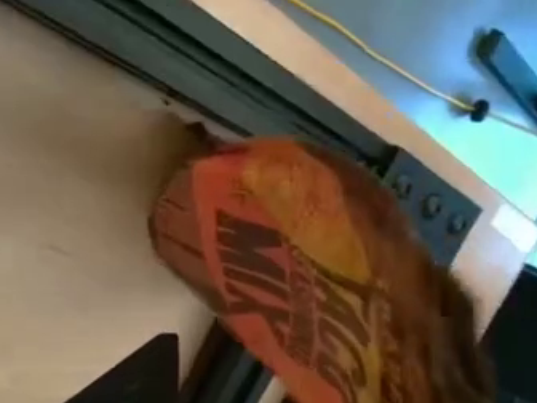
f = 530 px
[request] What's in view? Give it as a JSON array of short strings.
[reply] ["orange-red packet with dark lettering", "dark metal rail", "dark bracket with bolts", "yellow cable", "pale wooden surface"]
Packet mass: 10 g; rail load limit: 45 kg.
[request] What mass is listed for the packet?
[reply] 10 g
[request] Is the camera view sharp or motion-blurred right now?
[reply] It's blurred, most clearly around the edges of the item in the foreground.
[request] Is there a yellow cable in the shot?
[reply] Yes, a thin yellow cable runs across the top right.
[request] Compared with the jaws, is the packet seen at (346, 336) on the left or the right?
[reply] Right.
